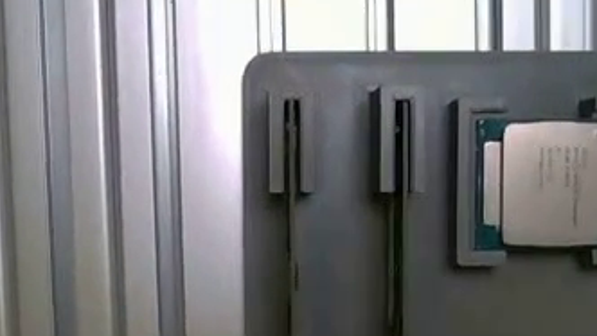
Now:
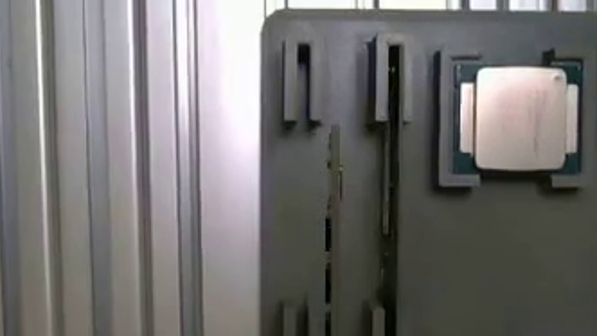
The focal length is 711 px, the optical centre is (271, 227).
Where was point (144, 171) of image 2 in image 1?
[112, 240]
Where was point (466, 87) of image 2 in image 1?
[491, 147]
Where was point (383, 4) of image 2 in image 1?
[393, 43]
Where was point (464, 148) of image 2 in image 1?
[489, 220]
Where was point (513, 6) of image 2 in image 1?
[548, 44]
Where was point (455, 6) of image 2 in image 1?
[479, 45]
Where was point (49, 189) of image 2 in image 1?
[2, 260]
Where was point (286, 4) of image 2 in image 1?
[278, 43]
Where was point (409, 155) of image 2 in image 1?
[422, 224]
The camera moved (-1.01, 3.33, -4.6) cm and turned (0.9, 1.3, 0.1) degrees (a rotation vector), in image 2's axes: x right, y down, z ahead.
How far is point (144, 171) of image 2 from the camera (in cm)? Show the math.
Match in image 1: (112, 240)
Lens distortion: small
With the camera's turn undone = (112, 240) rotated by (-0.9, -1.3, -0.1) degrees = (95, 252)
Disparity in y = 252 − 171 = 81 px
Pixels from centre = 252 − 227 = 25 px
Depth = (focal length × move down − pixels from centre × move ahead) ÷ disparity = (711 × 3.33 − 25 × (-4.6)) ÷ 81 = (2367.63 − (-115)) ÷ 81 = 2482.63 ÷ 81 = 30.6 cm
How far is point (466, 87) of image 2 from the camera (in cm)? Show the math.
Match in image 1: (491, 147)
Lens distortion: small
With the camera's turn undone = (491, 147) rotated by (-0.9, -1.3, -0.1) degrees = (473, 158)
Disparity in y = 158 − 87 = 71 px
Pixels from centre = 158 − 227 = -69 px
Depth = (focal length × move down − pixels from centre × move ahead) ÷ disparity = (711 × 3.33 − (-69) × (-4.6)) ÷ 71 = (2367.63 − 317.4) ÷ 71 = 2050.23 ÷ 71 = 28.9 cm
